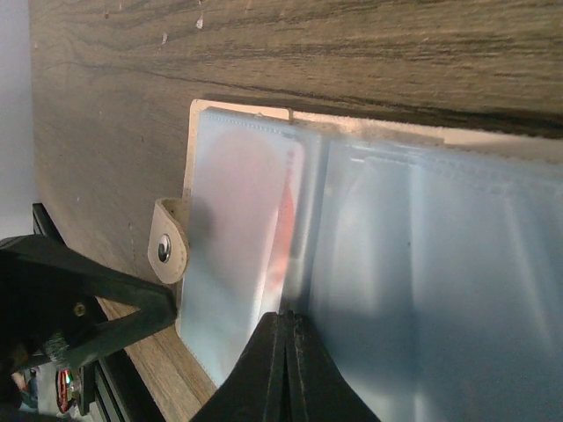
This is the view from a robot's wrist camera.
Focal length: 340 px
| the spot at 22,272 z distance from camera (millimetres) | 143 |
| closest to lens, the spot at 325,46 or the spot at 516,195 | spot at 516,195 |
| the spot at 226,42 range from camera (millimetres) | 120 |
